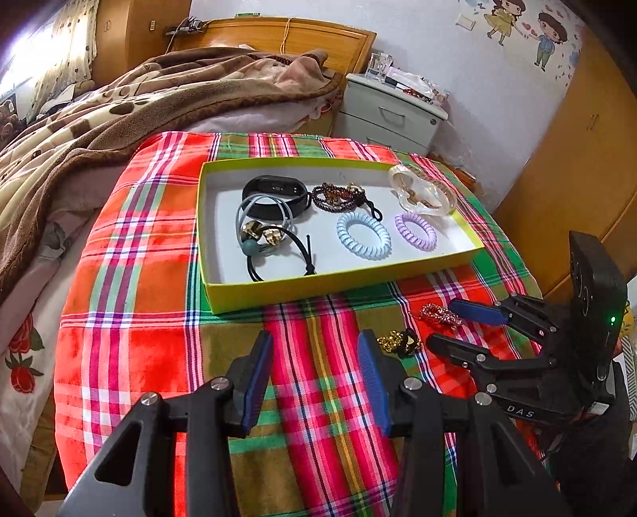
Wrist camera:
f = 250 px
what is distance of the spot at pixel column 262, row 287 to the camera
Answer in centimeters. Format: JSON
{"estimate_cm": 14.3}
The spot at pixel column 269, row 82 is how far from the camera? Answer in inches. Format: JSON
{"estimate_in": 20.6}
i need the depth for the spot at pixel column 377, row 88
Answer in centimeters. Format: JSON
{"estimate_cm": 67.1}
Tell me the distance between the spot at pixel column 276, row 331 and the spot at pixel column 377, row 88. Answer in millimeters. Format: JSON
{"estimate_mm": 906}
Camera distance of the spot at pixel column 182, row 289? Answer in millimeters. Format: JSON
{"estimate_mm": 157}
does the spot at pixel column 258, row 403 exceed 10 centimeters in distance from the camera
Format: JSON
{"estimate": false}
